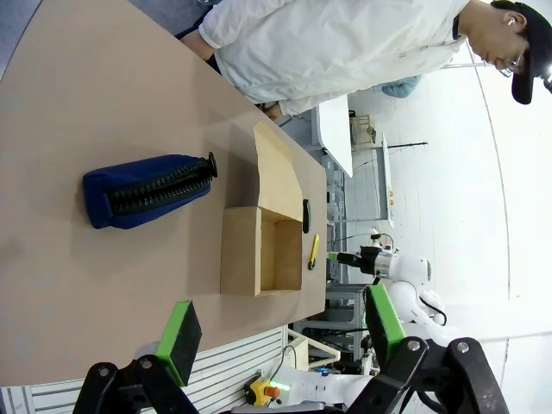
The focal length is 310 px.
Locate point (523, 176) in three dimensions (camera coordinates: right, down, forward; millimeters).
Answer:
(3501, -503, 3430)

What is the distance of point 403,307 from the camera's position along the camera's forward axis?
915 millimetres

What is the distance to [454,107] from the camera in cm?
403.0

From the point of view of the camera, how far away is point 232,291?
62.5 cm

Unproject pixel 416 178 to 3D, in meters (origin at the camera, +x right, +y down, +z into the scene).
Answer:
(2.009, -0.488, 4.188)

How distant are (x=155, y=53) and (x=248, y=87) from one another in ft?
1.089

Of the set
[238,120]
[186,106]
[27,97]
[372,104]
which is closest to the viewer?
[27,97]

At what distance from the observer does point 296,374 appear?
1.021 metres

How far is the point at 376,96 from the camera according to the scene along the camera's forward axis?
461.2cm

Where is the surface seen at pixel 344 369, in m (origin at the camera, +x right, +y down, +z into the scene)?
(0.660, 1.538, 2.736)

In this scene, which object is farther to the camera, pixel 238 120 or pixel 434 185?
pixel 434 185

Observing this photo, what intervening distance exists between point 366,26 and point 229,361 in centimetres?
95.5

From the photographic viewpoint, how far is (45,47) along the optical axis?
0.291 metres

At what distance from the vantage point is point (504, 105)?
11.986ft

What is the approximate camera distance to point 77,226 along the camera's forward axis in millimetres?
353

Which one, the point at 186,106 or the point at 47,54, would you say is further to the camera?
the point at 186,106

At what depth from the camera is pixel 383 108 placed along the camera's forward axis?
14.901 feet

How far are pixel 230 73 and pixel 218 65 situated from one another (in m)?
0.041

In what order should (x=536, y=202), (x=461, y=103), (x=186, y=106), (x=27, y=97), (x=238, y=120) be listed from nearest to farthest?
(x=27, y=97), (x=186, y=106), (x=238, y=120), (x=536, y=202), (x=461, y=103)

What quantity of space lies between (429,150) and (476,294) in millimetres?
2161

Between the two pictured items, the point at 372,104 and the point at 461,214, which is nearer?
the point at 461,214

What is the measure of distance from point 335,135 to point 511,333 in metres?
3.938

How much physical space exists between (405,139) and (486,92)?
1.576 m
